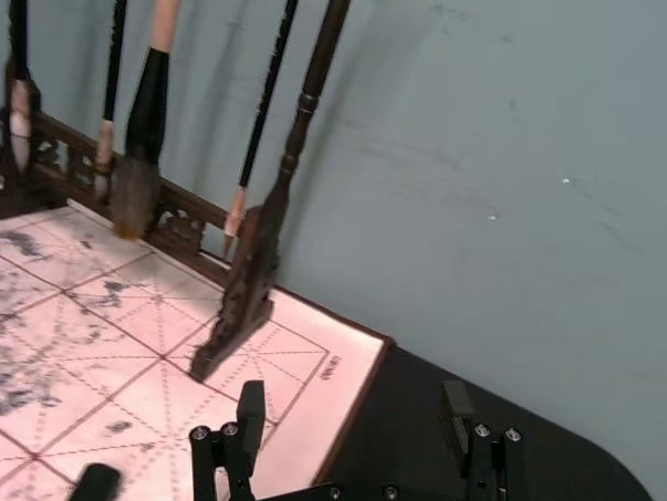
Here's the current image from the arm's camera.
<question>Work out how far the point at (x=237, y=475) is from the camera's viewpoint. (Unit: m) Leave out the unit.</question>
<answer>0.122</answer>
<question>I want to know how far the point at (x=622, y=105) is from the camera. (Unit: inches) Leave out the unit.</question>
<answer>12.9</answer>
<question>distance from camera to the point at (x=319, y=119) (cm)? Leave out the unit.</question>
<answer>39.6</answer>
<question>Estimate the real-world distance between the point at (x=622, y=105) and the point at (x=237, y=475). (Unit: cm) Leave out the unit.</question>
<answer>36.3</answer>
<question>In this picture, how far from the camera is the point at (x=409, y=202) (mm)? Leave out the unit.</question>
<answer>394</answer>
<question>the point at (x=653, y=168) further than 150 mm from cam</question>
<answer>yes</answer>
